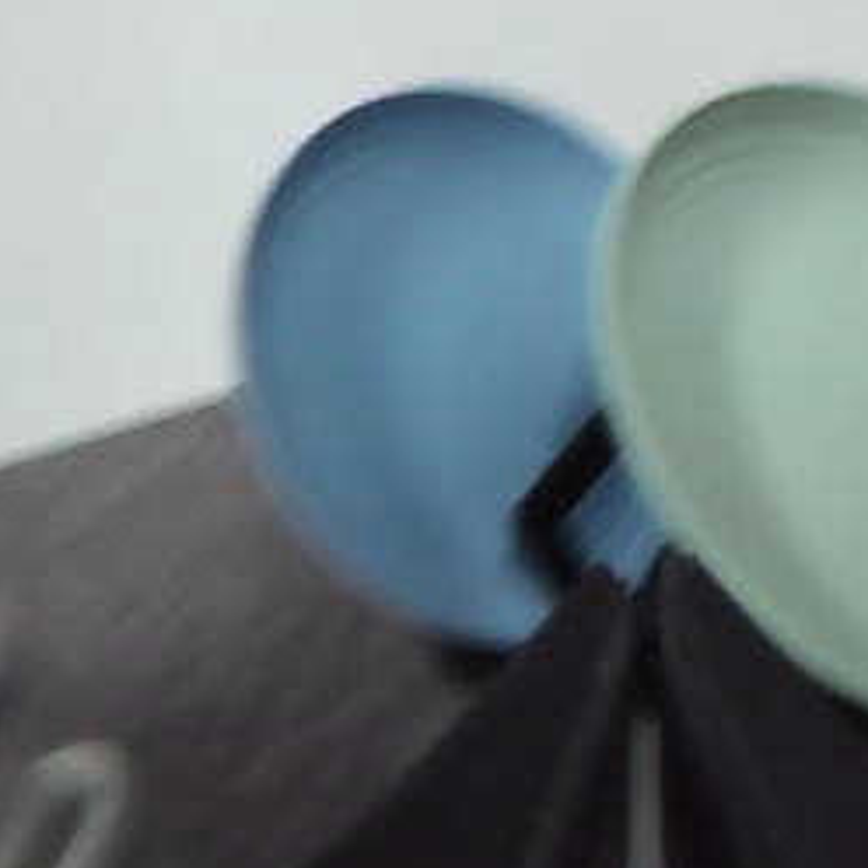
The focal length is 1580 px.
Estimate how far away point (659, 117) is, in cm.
77.9
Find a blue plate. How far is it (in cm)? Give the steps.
Position in the image: (411, 302)
Edge pixels: (398, 609), (437, 93)
Size in pixels = √((437 - 398)² + (609 - 93)²) = 517 px
Actual size ≈ 18.1 cm
Depth = focal length · actual size / size in pixels = 1580 · 18.1 / 517 = 55.3 cm
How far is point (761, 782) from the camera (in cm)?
9.0
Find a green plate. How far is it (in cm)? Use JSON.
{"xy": [855, 320], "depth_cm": 49.6}
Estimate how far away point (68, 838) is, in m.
0.393
